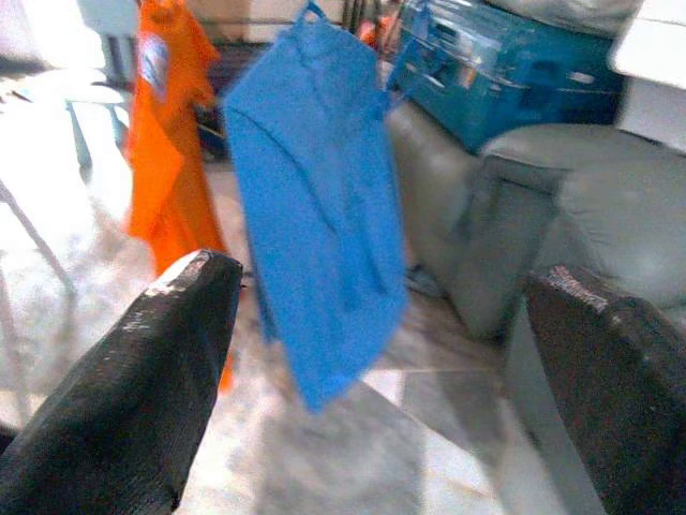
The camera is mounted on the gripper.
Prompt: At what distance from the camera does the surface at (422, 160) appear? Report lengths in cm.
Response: 103.0 centimeters.

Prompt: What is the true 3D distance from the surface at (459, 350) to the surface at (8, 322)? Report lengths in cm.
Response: 90.2 centimeters.

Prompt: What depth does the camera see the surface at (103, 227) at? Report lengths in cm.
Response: 129.9 centimeters.

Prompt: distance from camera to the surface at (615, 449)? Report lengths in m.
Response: 0.072 meters.

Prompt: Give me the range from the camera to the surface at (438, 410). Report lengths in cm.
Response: 88.0 centimeters.

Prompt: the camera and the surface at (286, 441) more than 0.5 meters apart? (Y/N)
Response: Y.

